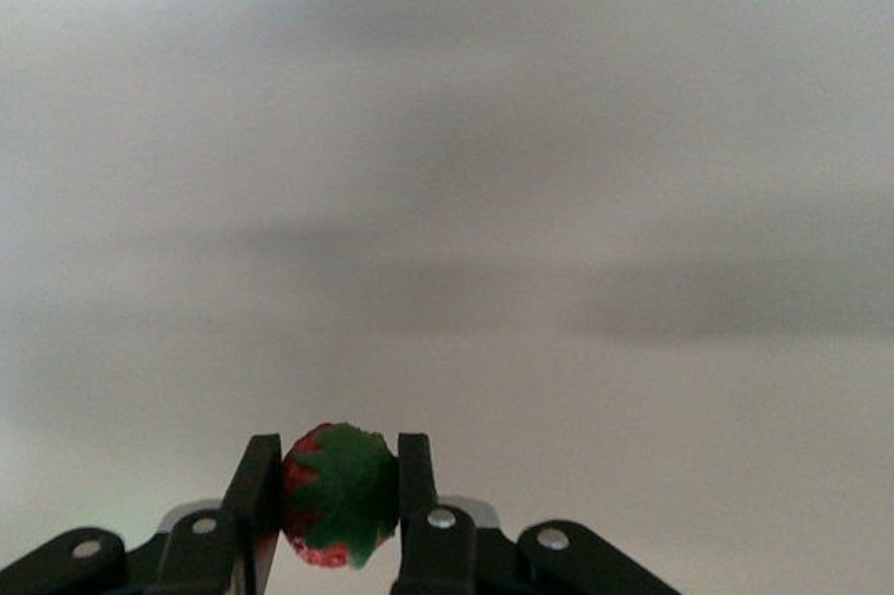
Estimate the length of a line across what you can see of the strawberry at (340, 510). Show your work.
Actual size ≈ 3.0 cm
Opposite edges: (340, 424), (340, 565)
Size in pixels = 565 − 424 = 141 px
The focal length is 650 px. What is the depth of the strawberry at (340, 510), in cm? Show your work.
Depth = focal length × actual size / size in pixels = 650 × 3.0 / 141 = 13.8 cm
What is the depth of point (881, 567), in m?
0.231
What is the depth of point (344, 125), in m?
0.232
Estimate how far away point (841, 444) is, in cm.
21.6
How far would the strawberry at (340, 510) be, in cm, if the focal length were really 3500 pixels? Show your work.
Depth = focal length × actual size / size in pixels = 3500 × 3.0 / 141 = 74.5 cm
